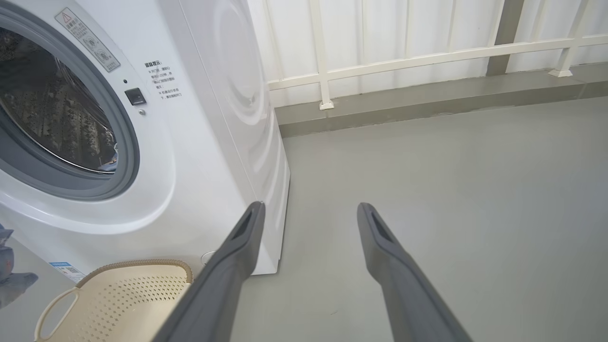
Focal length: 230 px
### Distance from camera to the point at (401, 204) minus distance to the point at (431, 272): what is it (inches)? Digits only.
6.5

### Distance from camera to the point at (460, 152) minus distance to the point at (248, 72): what is it (inches)? Digits only.
10.1

### Distance from camera to the point at (533, 160) minus distance to the point at (527, 289): what is it (inches)? Digits only.
10.3

### how far between the point at (106, 278) and the point at (460, 152)
In inches, please. Digits only.
41.1

